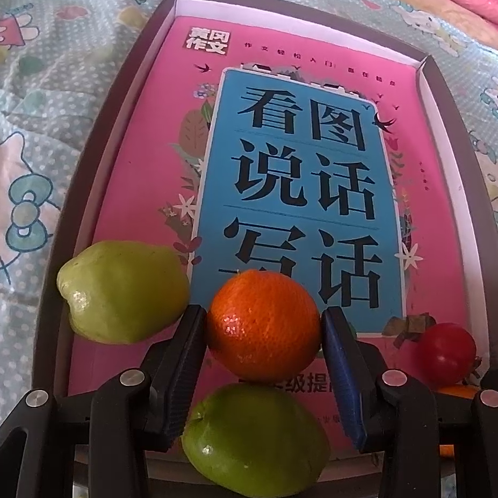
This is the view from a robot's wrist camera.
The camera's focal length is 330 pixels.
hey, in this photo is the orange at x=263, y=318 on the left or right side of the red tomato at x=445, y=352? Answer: left
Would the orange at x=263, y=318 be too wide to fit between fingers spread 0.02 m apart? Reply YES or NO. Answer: YES
